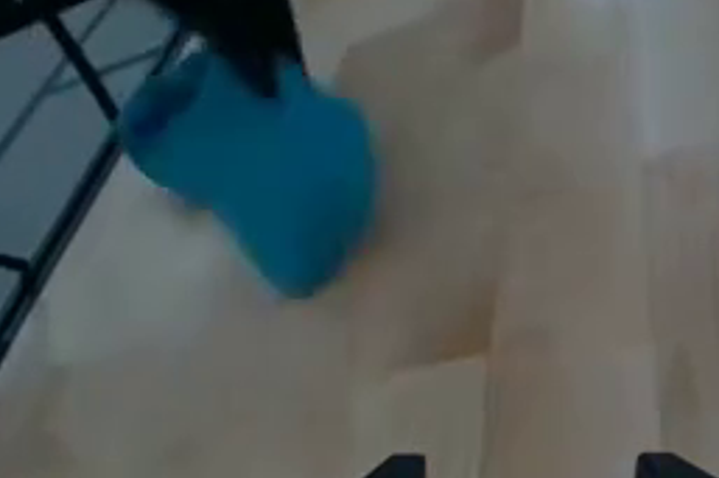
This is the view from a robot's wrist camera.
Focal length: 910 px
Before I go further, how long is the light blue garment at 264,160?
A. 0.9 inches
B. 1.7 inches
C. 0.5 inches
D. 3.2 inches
D
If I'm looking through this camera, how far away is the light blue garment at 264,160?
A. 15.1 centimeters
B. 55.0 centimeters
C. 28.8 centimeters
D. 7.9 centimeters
C
